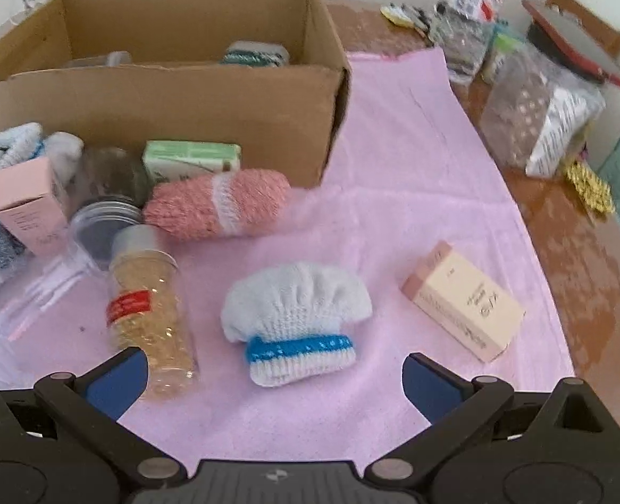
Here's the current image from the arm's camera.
Query: Could you figure out which of pixel [277, 356] and pixel [466, 423] is farther away?
Result: Of pixel [277, 356] and pixel [466, 423], the one farther from the camera is pixel [277, 356].
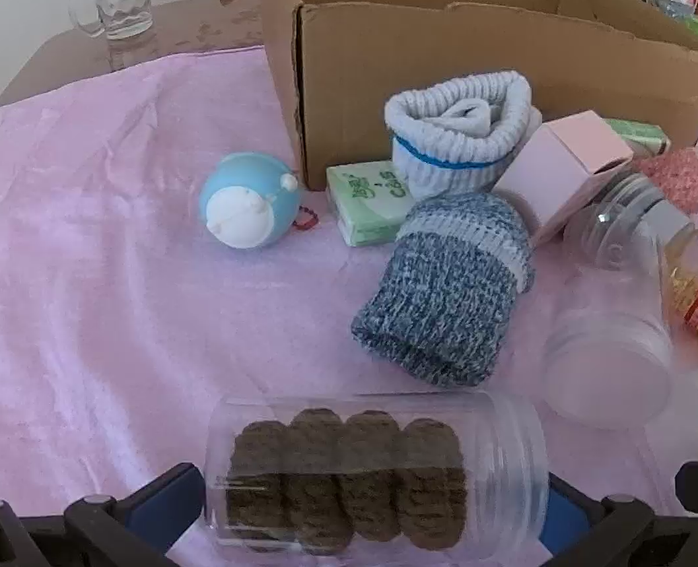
Query: Could you figure out which of pixel [271, 75] and pixel [340, 276] is farther away?
Result: Of pixel [271, 75] and pixel [340, 276], the one farther from the camera is pixel [271, 75].
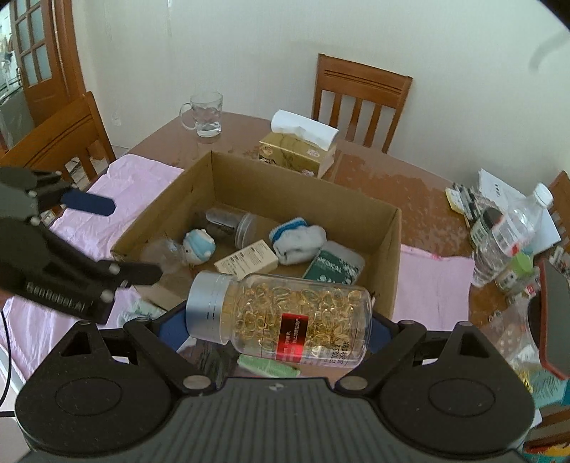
Query: Could you figure out which of pixel [473, 353] and pixel [472, 180] is farther away?
Result: Of pixel [473, 353] and pixel [472, 180], the one farther from the camera is pixel [472, 180].
